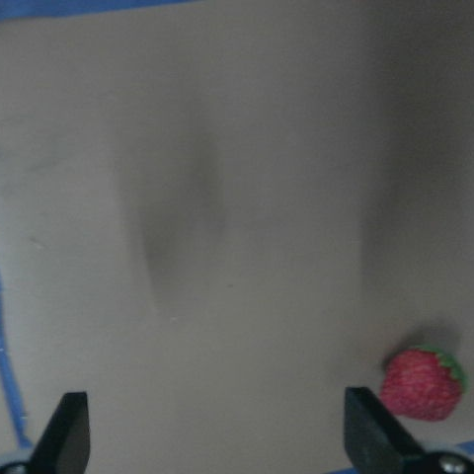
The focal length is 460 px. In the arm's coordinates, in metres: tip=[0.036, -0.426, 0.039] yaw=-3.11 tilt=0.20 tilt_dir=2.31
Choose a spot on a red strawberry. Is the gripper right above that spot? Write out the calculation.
Red strawberry: at (425, 385)
Where the gripper would land: (192, 340)
Error right in the picture ≈ 0.099 m
Error up in the picture ≈ -0.019 m
Picture right, in the arm's axes = (cos(yaw), sin(yaw)) = (cos(-3.11), sin(-3.11)) = (-1.000, -0.032)
Picture up, in the arm's axes = (-sin(yaw), cos(yaw)) = (0.032, -1.000)
Move = error right × picture right + error up × picture up = 0.099 × (-1.000, -0.032) + (-0.019) × (0.032, -1.000) = (-0.100, 0.016) m
Goal = tip + move = (0.036, -0.426) + (-0.100, 0.016) = (-0.064, -0.410) m
Distance to move = √((-0.100)² + 0.016²) = 0.101 m
Lined up (within 0.02 m)? 0.101 ≥ 0.02, so no
